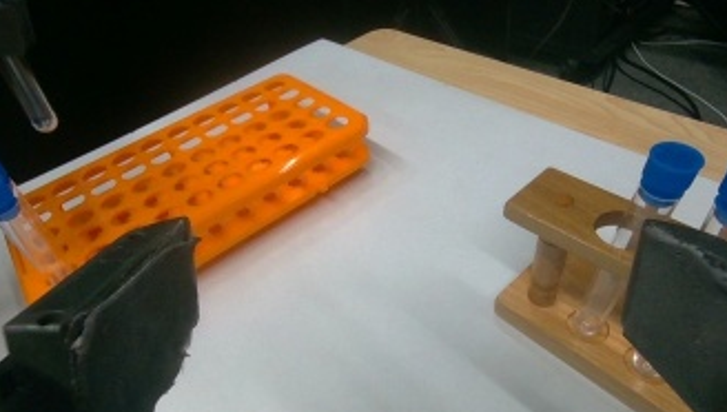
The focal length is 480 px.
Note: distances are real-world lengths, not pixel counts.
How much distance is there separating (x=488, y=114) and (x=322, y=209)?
17.5 centimetres

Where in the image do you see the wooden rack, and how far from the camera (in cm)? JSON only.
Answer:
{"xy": [555, 215], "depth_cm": 20.5}

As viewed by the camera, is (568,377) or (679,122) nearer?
(568,377)

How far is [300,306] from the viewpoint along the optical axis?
295 mm

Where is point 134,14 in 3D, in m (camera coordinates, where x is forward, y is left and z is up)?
(0.988, 0.471, 0.394)

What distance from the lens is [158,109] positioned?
1102mm

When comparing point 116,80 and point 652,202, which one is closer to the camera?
point 652,202

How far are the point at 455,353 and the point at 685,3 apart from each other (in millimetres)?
2060

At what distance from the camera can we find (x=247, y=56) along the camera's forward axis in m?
1.26

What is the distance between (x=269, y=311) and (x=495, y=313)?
0.14 metres

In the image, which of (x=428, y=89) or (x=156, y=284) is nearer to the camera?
(x=156, y=284)

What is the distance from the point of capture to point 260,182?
1.041 feet

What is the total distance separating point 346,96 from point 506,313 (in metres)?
0.29

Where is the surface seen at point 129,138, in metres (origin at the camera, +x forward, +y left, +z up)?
(0.474, 0.231, 0.067)

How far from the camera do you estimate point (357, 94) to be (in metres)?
0.48

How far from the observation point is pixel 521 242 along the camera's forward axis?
309mm

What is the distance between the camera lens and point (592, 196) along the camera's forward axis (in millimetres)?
210

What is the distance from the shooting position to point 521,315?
0.25m
